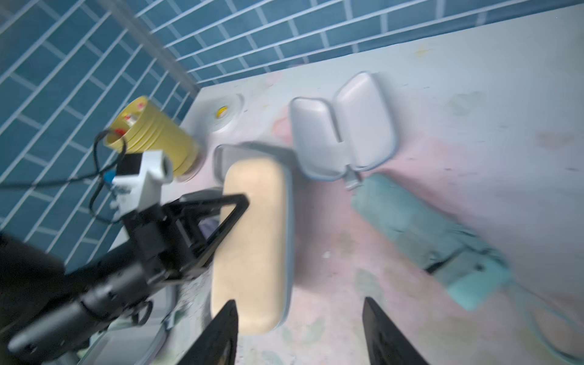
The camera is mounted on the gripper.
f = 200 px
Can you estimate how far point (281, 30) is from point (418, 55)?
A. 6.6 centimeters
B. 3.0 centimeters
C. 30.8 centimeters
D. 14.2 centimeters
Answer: C. 30.8 centimeters
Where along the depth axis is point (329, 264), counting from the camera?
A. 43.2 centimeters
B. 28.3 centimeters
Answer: B. 28.3 centimeters
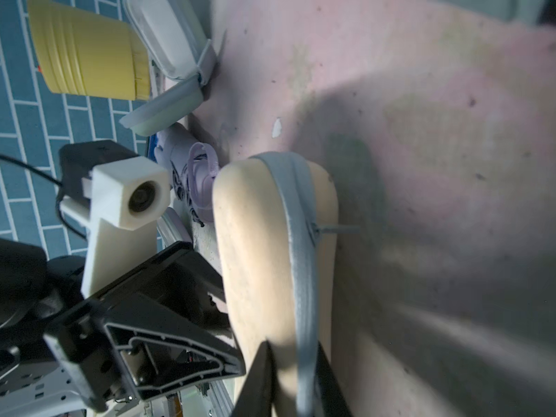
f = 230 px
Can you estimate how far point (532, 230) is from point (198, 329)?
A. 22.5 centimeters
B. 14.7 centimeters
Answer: B. 14.7 centimeters
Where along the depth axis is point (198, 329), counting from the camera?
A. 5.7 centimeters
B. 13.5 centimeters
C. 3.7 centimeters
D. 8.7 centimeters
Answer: B. 13.5 centimeters
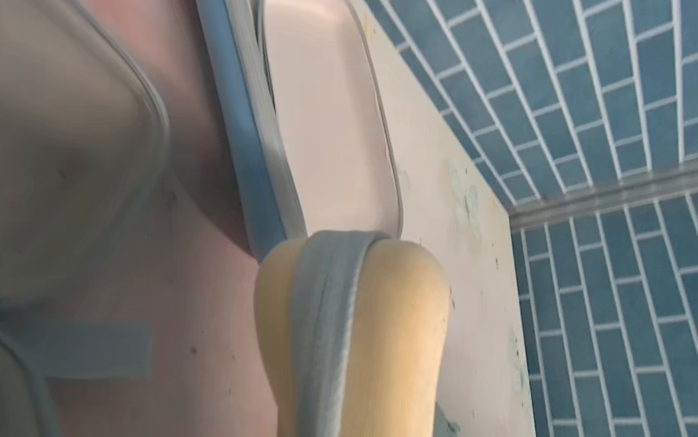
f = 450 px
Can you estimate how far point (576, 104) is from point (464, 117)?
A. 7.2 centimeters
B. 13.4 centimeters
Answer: B. 13.4 centimeters
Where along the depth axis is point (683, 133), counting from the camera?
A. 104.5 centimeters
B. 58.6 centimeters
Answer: B. 58.6 centimeters
